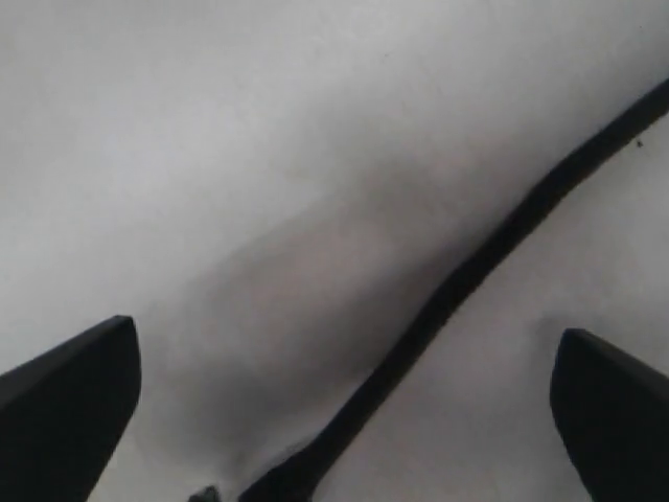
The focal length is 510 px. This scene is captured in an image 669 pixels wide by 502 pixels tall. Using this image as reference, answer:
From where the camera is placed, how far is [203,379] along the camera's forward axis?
155 millimetres

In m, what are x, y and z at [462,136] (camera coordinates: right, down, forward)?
(0.034, -0.025, 0.138)

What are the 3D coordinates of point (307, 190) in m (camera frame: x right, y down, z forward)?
(-0.007, -0.011, 0.143)

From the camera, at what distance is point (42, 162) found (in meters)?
0.15

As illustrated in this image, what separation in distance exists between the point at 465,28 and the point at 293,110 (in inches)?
1.94

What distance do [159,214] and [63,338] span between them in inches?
1.93

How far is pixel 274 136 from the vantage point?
0.463 ft

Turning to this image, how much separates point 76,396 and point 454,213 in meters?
0.10

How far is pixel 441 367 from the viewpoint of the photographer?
15.0cm

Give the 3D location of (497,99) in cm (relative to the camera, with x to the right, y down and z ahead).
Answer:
(4.3, -3.4, 13.6)

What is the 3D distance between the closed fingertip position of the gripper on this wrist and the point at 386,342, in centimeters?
3.2

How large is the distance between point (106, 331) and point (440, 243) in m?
0.09

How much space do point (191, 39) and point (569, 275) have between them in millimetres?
121

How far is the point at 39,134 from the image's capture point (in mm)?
146

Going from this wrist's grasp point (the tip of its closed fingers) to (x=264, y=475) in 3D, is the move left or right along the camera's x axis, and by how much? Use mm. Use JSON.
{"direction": "left", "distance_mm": 22}

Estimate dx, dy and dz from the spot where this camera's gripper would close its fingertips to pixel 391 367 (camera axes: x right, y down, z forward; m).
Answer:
(0.015, 0.006, 0.030)

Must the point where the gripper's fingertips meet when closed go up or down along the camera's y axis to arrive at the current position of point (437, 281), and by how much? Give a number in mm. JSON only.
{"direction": "up", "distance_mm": 19}

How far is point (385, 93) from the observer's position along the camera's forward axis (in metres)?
0.14

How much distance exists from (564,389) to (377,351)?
0.169ft

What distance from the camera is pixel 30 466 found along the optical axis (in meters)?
0.08

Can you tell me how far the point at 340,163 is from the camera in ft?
0.46

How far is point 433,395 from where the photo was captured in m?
0.15
